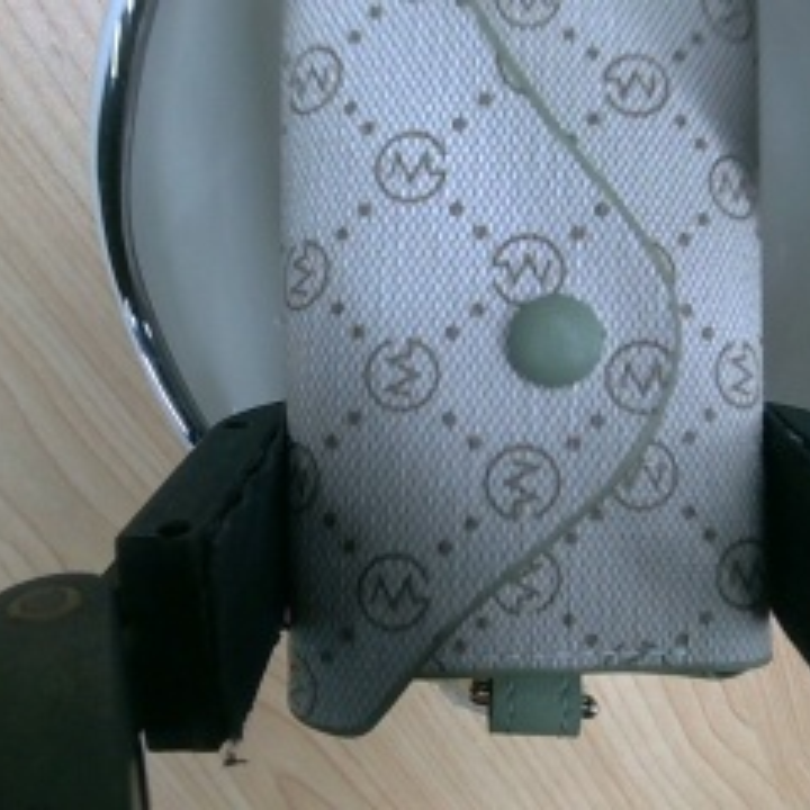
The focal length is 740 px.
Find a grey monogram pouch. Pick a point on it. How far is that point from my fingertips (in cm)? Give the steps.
Where the fingertips would meet: at (518, 460), depth ≈ 11.2 cm
Grey monogram pouch: at (524, 339), depth ≈ 7.8 cm
Ahead = object depth - fingertip depth = 7.8 - 11.2 = -3.4 cm
Right of the fingertips ≈ -0.2 cm
Down from the fingertips ≈ -1.5 cm
Straight-line distance = sqrt(ahead^2 + right^2 + down^2) = sqrt((-3.4)^2 + (-0.2)^2 + (-1.5)^2) = 3.7 cm
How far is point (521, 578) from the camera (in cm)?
7.9
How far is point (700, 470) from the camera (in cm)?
8.1
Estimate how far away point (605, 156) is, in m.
0.08
